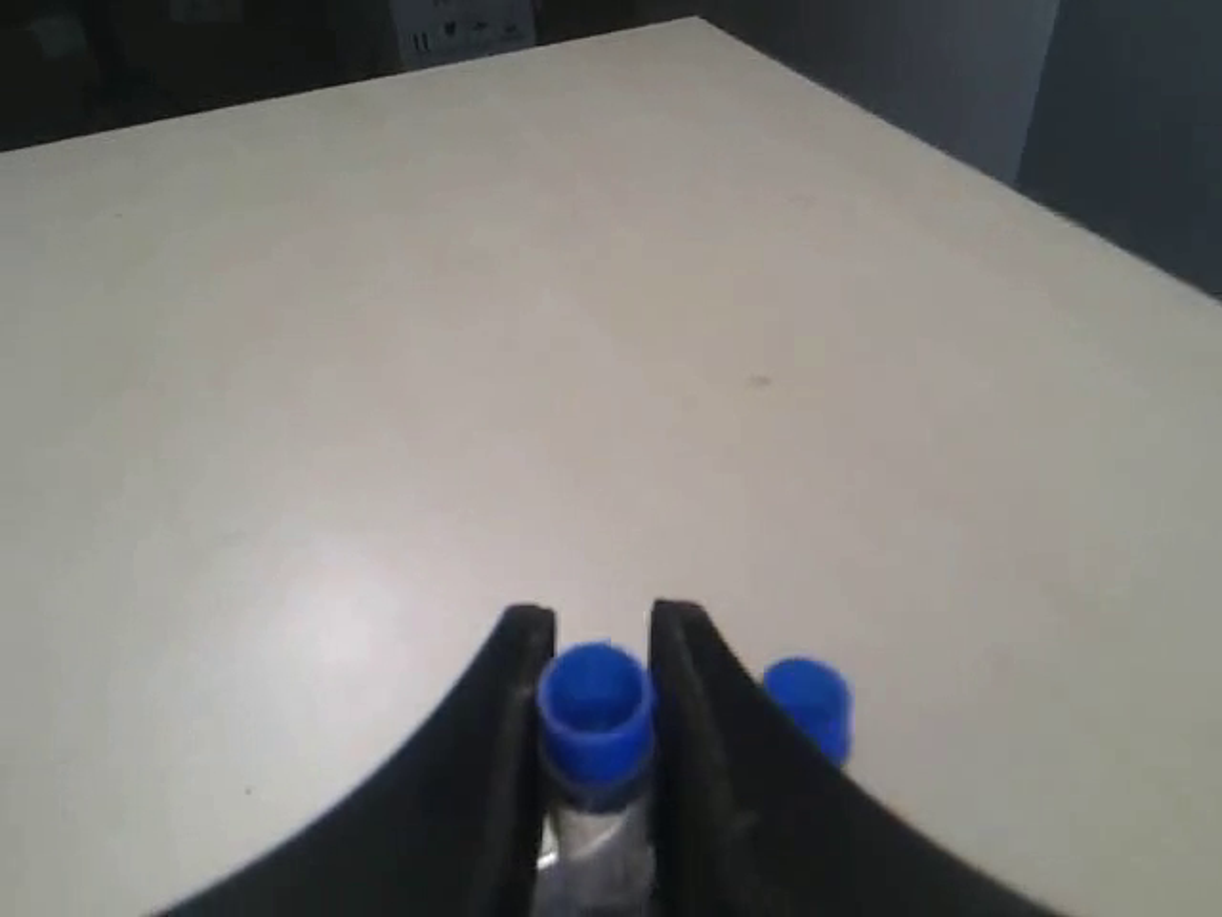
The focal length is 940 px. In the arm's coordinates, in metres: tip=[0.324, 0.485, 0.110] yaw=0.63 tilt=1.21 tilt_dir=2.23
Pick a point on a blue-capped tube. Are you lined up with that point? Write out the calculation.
Blue-capped tube: at (590, 702)
Where the gripper would land if lowered vertically: below the image
Offset right in the image ≈ -0.001 m
Offset up in the image ≈ -0.014 m (as if seen from straight overhead; perspective puts the point's pixel above the landing spot)
Image right, in the arm's axes = (cos(yaw), sin(yaw)) = (cos(0.63), sin(0.63)) = (0.808, 0.589)
Image up, in the arm's axes = (-sin(yaw), cos(yaw)) = (-0.589, 0.808)
Move = offset right * image right + offset up * image up = -0.001 * (0.808, 0.589) + (-0.014) * (-0.589, 0.808) = (0.007, -0.012) m
Goal = tip + move = (0.324, 0.485) + (0.007, -0.012) = (0.331, 0.473) m
Distance to move = sqrt(0.007^2 + (-0.012)^2) = 0.014 m
Lined up (within 0.02 m)? 0.014 < 0.02, so yes
